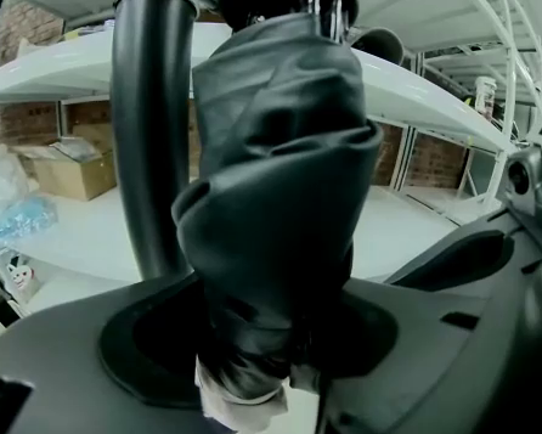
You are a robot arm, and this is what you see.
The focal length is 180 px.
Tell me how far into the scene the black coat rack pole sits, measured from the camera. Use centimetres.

7.5 centimetres

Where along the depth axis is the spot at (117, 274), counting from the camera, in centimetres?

32.2 centimetres

